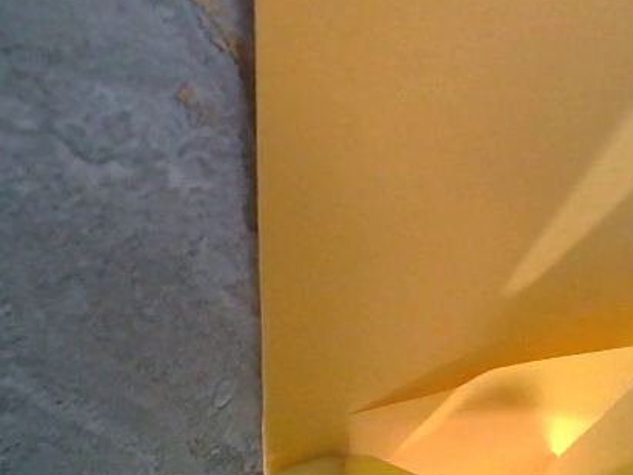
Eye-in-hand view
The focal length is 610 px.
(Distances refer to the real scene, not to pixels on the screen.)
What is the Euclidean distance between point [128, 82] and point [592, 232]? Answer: 3.2 inches
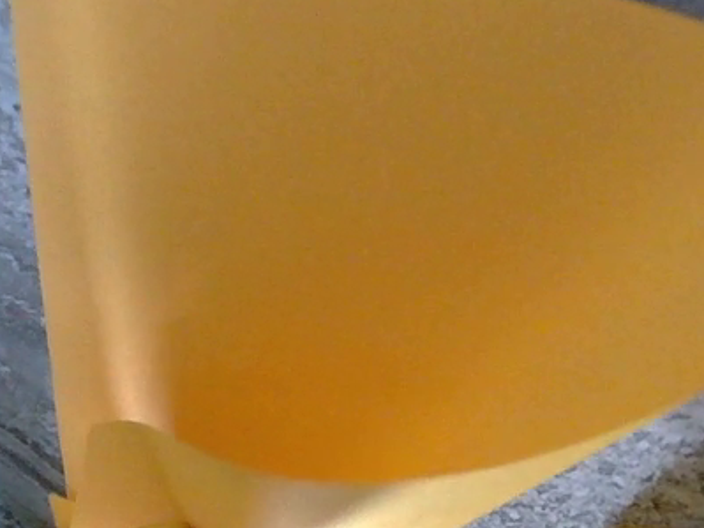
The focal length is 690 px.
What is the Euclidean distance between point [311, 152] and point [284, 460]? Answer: 1.8 inches
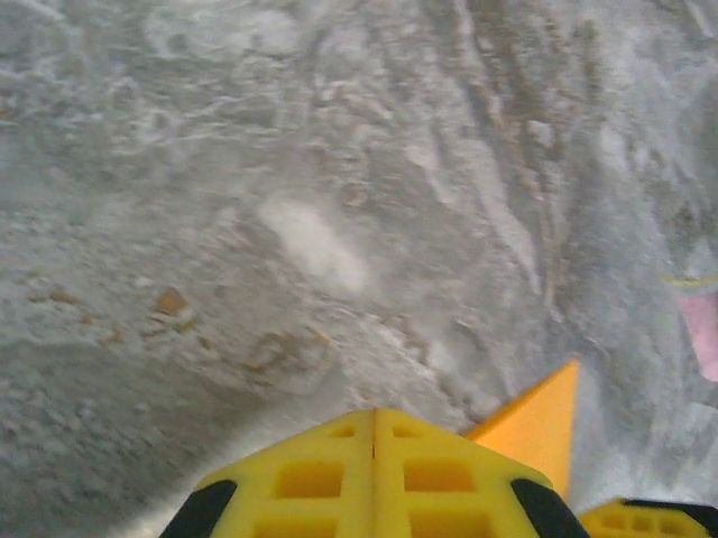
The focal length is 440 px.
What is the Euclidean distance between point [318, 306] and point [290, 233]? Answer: 0.7 inches
